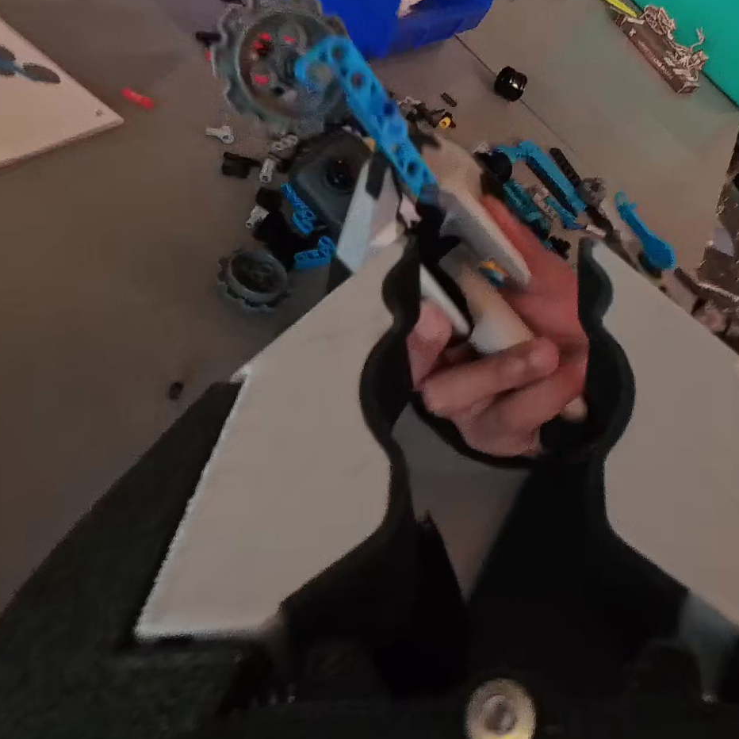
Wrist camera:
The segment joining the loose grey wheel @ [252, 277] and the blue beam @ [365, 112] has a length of 19.6 cm.
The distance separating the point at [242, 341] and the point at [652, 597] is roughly 29.6 cm.
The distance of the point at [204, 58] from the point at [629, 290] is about 42.1 cm.
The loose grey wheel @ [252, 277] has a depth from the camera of 35.6 cm.
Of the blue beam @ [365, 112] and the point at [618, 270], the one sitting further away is the blue beam @ [365, 112].
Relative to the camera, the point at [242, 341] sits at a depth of 34.6 cm.
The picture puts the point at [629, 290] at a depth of 10.5 cm.
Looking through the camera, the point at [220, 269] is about 36.1 cm away.
